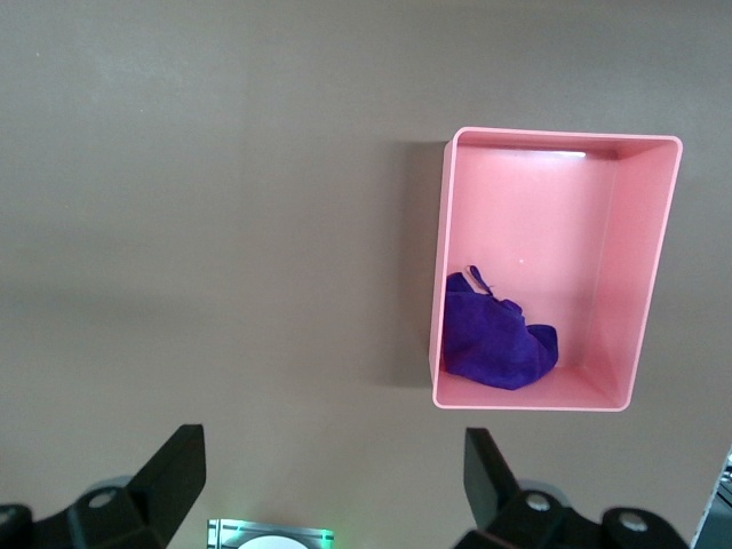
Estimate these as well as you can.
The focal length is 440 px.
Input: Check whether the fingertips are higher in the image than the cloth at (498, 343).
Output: no
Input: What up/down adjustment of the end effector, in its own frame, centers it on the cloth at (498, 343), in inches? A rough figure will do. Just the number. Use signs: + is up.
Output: -3
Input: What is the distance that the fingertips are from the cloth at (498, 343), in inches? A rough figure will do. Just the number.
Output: 17
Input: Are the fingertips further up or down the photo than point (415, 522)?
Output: up
